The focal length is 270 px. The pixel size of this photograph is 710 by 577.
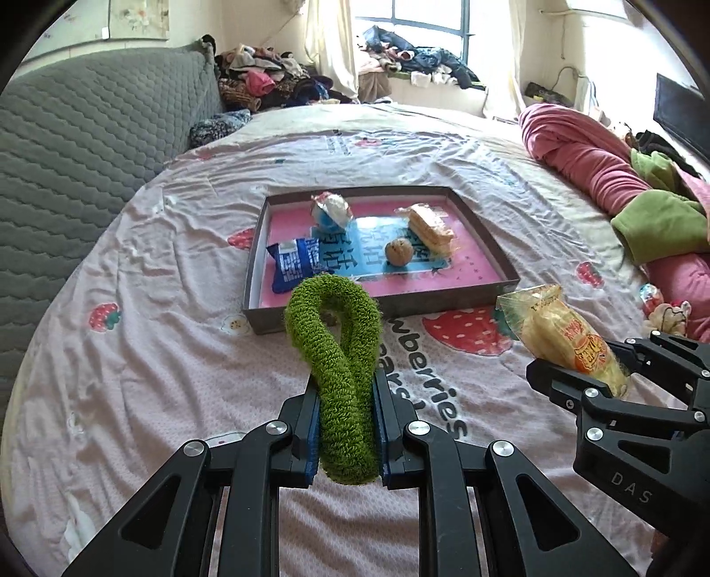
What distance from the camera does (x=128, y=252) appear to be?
0.361 meters

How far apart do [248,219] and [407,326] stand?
0.995ft

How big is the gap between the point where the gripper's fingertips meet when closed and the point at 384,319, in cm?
15.7

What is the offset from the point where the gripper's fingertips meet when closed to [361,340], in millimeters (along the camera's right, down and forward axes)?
(5, -19, -10)

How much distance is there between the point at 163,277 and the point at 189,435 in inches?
9.45

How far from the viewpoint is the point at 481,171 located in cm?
53.9

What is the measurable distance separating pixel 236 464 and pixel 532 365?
0.151 m

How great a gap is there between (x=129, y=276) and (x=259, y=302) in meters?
0.250

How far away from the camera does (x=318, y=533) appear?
0.141m

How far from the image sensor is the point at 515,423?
7.40 inches

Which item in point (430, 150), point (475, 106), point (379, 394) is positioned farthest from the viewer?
point (475, 106)

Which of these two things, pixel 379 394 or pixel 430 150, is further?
pixel 430 150

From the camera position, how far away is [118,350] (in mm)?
232

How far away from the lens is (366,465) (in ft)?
0.282

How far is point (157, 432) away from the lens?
0.176 meters

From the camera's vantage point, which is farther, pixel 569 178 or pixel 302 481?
pixel 569 178

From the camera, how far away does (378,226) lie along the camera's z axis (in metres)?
0.384

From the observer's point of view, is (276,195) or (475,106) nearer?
(276,195)

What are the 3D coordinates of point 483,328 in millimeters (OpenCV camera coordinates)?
(141, 25, 268)

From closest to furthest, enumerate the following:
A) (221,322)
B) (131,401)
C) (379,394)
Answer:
(379,394) → (131,401) → (221,322)

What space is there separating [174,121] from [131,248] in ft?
2.596

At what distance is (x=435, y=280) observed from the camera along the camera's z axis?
0.312m

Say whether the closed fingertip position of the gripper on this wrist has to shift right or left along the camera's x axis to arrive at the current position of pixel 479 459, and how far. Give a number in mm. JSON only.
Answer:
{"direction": "right", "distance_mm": 39}

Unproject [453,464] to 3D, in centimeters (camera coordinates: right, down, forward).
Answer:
(2.8, 4.4, 6.2)

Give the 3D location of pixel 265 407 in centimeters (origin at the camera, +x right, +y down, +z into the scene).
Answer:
(-7.3, 8.7, 21.3)

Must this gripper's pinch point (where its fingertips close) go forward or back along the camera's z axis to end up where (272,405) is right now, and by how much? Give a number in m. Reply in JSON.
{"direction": "forward", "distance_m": 0.084}

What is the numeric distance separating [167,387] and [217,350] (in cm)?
6.6
